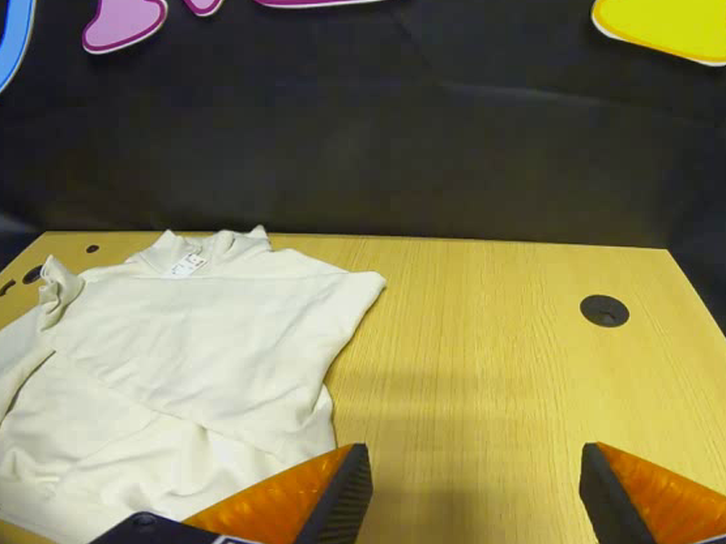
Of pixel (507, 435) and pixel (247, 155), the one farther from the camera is pixel (247, 155).
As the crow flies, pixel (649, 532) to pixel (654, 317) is 15 inches.
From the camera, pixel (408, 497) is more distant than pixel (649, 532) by 7 inches.
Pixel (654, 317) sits 14 inches from the camera.
